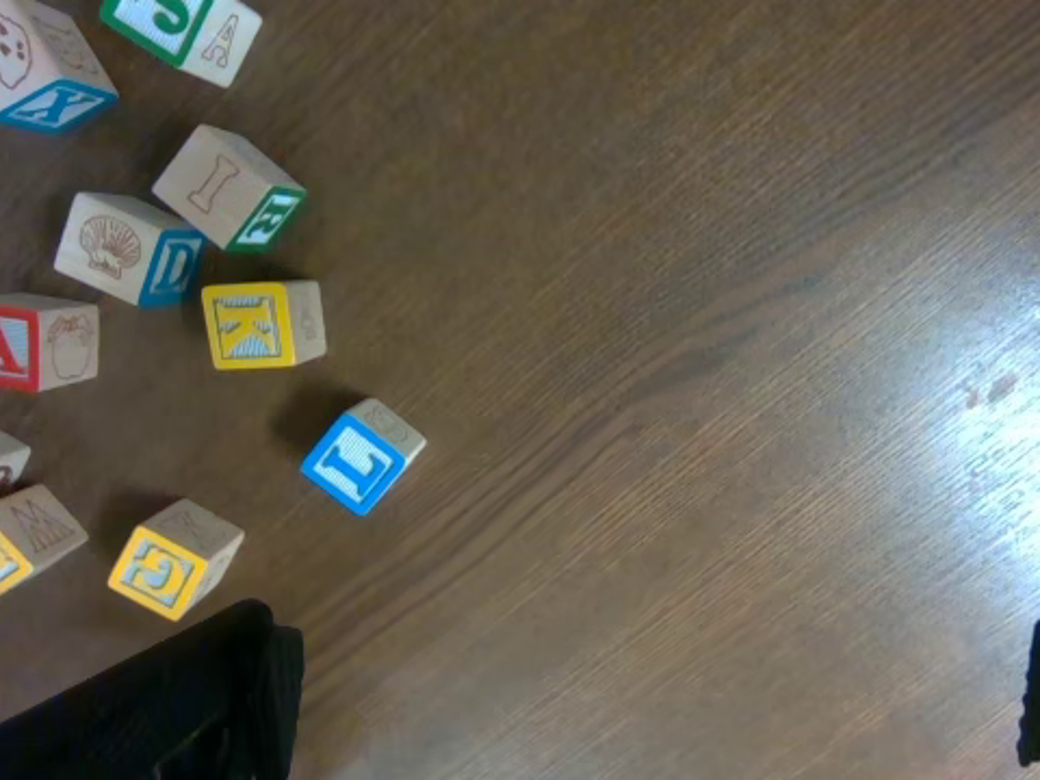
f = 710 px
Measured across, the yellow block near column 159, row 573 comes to 3.1 centimetres.
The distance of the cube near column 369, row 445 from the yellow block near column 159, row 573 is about 10.0 centimetres.
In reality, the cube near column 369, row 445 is 4.0 centimetres wide.
